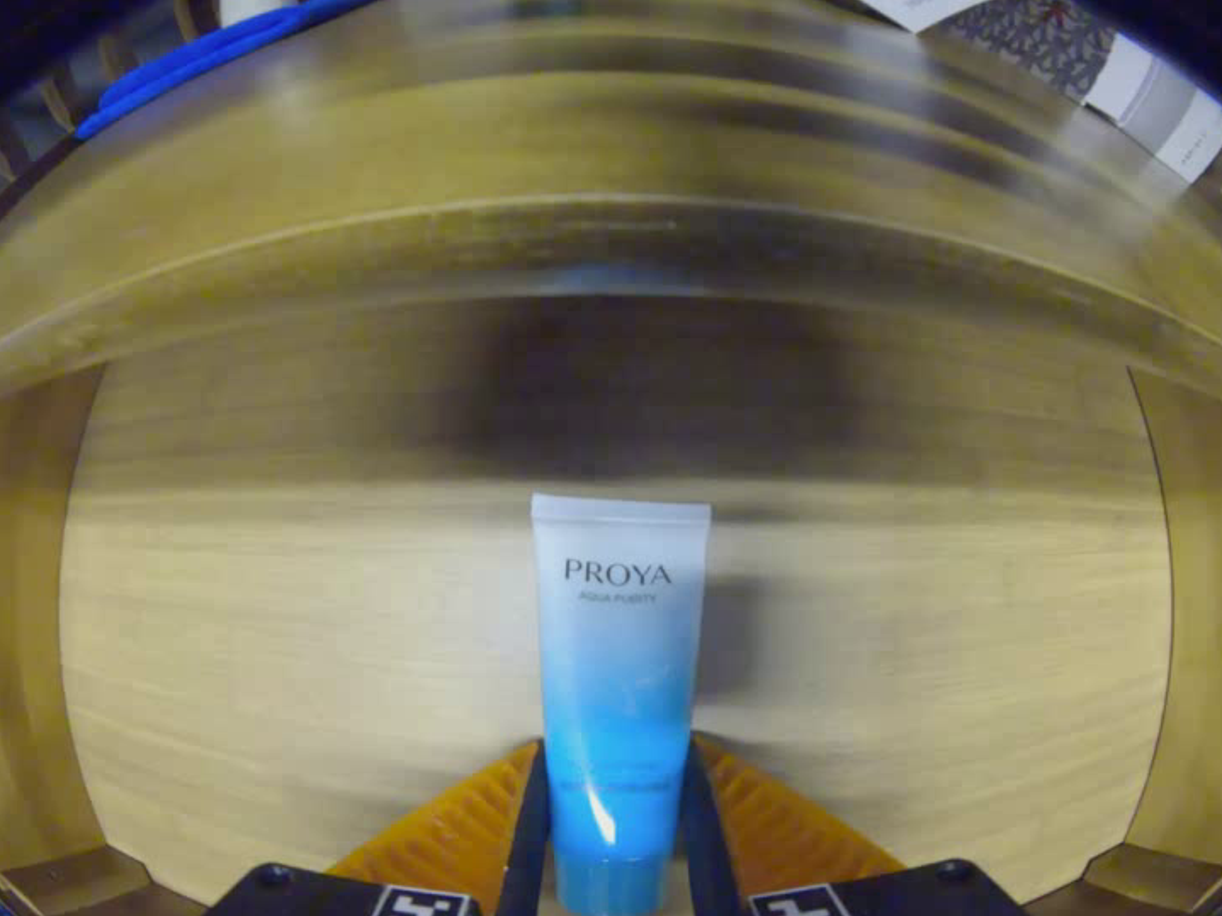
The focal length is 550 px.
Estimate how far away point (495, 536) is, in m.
0.14
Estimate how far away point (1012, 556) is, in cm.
14.3
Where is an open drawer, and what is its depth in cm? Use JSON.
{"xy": [286, 663], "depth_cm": 13.2}
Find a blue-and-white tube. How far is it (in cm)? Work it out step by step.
Location: (619, 690)
Edge pixels: (542, 704), (693, 715)
Size in the image = sqrt((693 - 542)**2 + (715 - 704)**2) = 151 px
Real size ~ 3.2 cm
Distance = focal length * real size / size in the image = 550 * 3.2 / 151 = 11.7 cm
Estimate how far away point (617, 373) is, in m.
0.15
